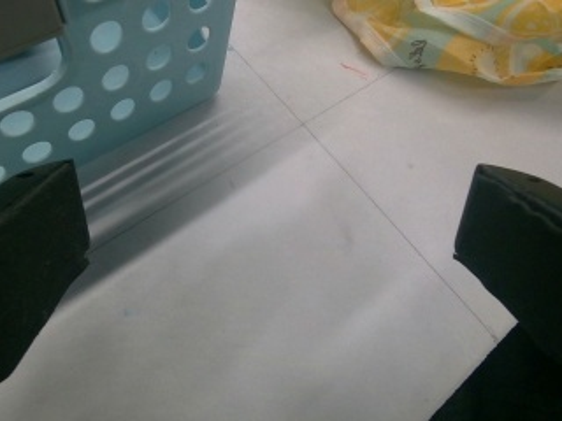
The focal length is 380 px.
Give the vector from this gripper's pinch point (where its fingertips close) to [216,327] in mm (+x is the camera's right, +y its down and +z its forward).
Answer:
(-16, 43, 15)

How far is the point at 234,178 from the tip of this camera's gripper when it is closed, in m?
0.04

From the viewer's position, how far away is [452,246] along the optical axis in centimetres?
15.3

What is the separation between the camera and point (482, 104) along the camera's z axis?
0.619 feet

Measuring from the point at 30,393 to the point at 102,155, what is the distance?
82mm

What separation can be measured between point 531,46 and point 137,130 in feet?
0.60

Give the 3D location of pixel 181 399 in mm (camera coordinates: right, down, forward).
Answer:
(-30, 57, 112)

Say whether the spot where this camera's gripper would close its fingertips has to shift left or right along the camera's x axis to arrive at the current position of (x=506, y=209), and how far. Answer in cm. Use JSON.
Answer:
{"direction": "right", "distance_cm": 4.8}

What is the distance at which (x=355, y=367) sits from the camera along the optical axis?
12.7 centimetres

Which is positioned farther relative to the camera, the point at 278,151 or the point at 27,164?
the point at 278,151

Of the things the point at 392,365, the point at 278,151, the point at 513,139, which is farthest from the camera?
the point at 513,139

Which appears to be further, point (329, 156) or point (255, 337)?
point (329, 156)

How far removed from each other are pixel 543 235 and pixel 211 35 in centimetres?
10.7

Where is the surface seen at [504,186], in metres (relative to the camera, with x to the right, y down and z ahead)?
(0.042, -0.005, 0.077)

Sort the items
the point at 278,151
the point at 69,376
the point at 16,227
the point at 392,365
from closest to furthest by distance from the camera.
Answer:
the point at 16,227 → the point at 69,376 → the point at 392,365 → the point at 278,151

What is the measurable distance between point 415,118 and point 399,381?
0.364ft

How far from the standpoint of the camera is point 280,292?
0.13m

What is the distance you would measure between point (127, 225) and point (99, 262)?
1.6 centimetres

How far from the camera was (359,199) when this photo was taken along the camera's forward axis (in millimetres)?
154

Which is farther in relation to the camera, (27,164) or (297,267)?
(297,267)

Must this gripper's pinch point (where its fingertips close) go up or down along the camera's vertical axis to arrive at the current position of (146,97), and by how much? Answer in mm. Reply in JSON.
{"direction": "up", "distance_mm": 34}

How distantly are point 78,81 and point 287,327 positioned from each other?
3.86 inches

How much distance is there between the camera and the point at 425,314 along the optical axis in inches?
5.49

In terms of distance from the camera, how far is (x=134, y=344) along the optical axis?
0.12 metres

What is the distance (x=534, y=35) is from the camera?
18.3cm

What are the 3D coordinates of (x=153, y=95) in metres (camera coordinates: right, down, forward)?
(-0.044, -0.040, 0.128)

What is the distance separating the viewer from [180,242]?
132mm
